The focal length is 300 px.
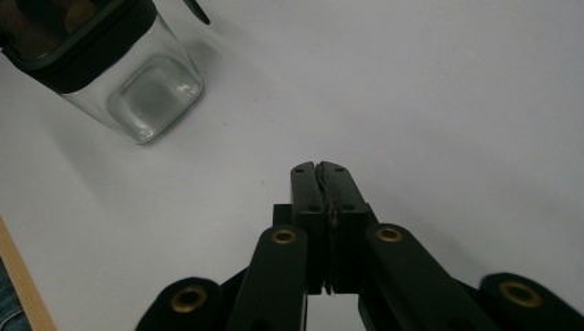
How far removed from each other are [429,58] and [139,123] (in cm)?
20.5

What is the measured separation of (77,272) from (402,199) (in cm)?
20.7

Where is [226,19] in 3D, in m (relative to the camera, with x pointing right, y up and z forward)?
(-0.055, 0.123, 0.253)

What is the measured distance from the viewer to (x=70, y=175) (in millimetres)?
219

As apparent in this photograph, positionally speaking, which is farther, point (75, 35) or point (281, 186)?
point (281, 186)

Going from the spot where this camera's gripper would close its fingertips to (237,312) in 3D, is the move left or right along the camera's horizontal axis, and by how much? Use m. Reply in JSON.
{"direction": "left", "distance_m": 0.018}

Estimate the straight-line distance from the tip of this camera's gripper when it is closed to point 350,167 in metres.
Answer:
0.079

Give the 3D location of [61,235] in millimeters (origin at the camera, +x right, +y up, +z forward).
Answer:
(-156, -47, 201)

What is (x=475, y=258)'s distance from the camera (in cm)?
15.6

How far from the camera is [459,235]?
162 mm

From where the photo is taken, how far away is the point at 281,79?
0.220m

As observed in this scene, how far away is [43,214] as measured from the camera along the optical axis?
210mm

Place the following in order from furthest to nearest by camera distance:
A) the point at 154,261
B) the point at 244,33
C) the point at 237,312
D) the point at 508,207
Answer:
1. the point at 244,33
2. the point at 154,261
3. the point at 508,207
4. the point at 237,312

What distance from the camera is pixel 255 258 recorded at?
0.206 feet

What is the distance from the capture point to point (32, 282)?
192mm

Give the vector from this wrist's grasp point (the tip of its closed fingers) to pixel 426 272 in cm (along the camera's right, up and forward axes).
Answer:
(1.7, -1.4, -5.5)

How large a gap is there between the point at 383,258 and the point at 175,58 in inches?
7.22

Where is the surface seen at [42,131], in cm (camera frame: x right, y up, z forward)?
(-20.1, 2.7, 24.0)

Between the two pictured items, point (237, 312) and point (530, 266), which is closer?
point (237, 312)

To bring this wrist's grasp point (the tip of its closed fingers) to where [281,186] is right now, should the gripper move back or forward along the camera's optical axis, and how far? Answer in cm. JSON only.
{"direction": "forward", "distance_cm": 7.7}

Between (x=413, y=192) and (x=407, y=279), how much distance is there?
0.129 m

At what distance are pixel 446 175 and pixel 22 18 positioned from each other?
23.6 cm

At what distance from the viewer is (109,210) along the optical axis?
0.665 feet

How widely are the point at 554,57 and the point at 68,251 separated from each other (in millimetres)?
342

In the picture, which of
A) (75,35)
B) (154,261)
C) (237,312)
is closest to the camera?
(237,312)

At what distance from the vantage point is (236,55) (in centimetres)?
23.6

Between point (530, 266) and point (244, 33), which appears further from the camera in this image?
point (244, 33)
